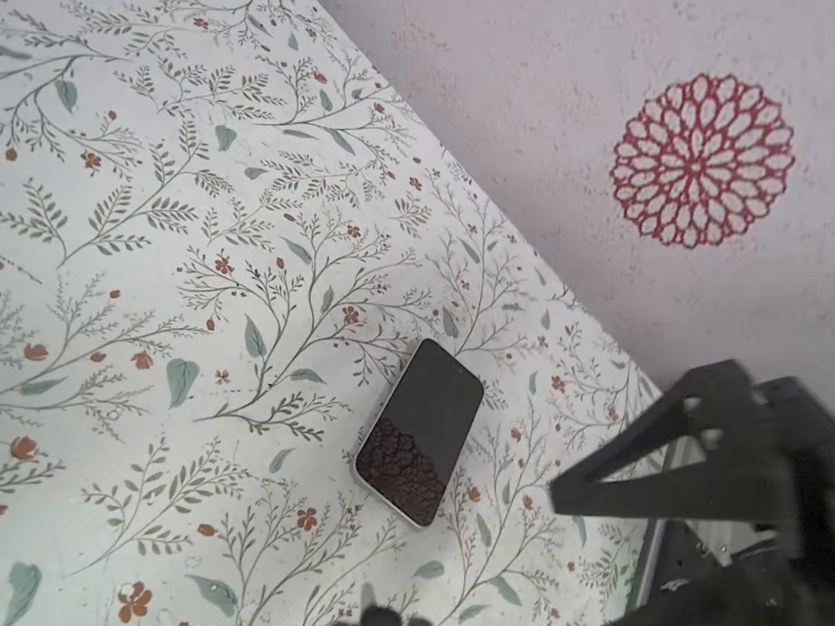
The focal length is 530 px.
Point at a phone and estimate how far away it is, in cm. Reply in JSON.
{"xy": [414, 442], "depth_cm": 38.1}
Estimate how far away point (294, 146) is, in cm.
47.6
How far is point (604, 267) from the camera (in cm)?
67.9
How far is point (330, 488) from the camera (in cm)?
33.8
